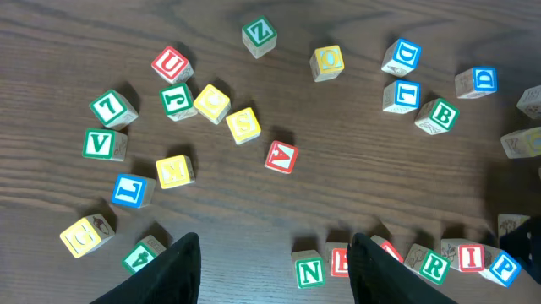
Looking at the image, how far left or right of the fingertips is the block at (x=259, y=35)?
1.4 cm to the left.
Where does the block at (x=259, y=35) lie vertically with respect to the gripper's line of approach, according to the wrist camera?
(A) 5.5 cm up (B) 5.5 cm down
(A) 5.5 cm up
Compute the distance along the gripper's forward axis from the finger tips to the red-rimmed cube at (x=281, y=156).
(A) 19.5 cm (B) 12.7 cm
(A) 19.5 cm
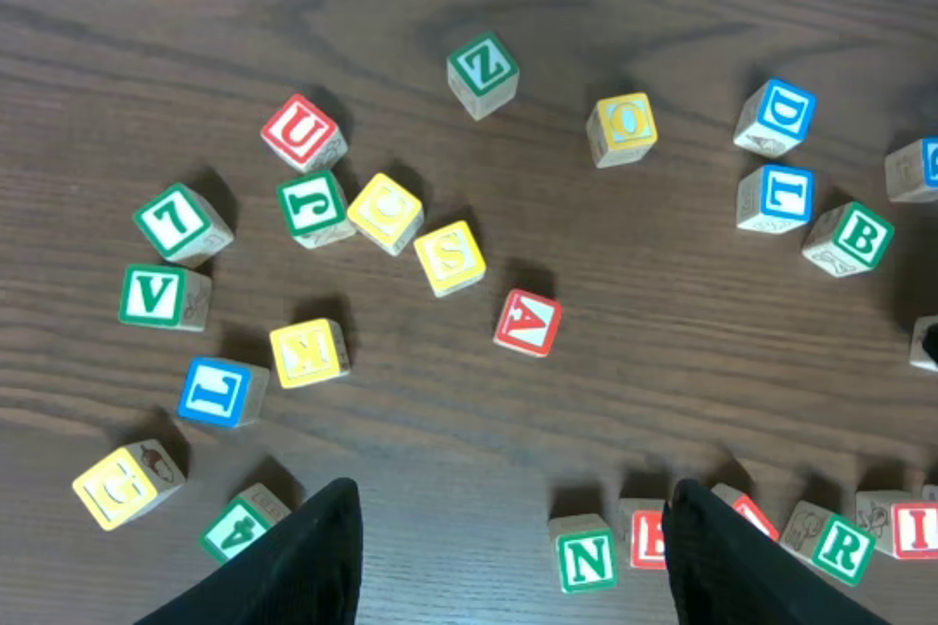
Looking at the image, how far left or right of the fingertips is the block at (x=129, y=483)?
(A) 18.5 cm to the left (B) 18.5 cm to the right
(A) 18.5 cm to the left
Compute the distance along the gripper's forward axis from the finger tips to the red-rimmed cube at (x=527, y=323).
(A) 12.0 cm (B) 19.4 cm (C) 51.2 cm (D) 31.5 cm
(B) 19.4 cm
